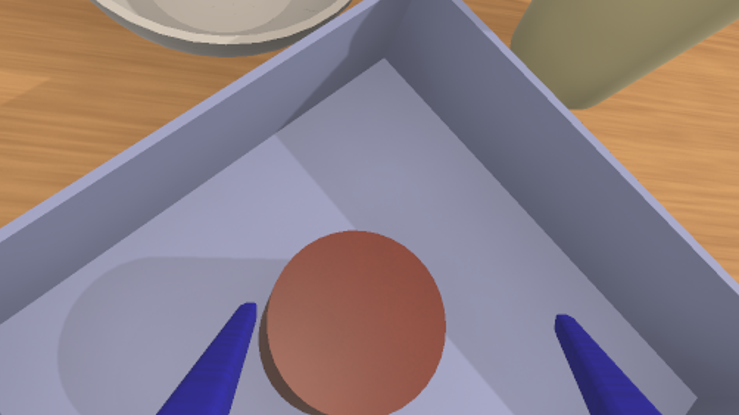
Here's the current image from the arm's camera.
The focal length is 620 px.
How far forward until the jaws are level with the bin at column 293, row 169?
4 inches.
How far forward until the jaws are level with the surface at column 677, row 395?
3 inches.
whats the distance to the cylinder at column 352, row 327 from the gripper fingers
2 inches.
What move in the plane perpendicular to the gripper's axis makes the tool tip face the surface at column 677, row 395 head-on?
4 inches right; 3 inches down.
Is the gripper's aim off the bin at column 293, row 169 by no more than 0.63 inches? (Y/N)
N.
